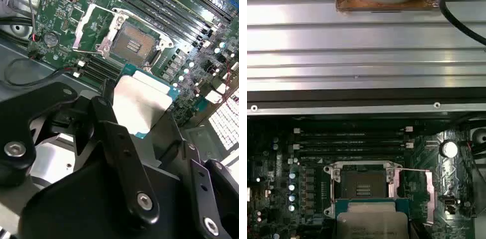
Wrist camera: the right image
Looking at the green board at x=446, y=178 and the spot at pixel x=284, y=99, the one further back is the green board at x=446, y=178.
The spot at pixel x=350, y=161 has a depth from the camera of 33.3 cm.
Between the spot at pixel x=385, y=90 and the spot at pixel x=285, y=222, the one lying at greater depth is the spot at pixel x=285, y=222.
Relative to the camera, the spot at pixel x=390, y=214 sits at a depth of 14.5 cm.
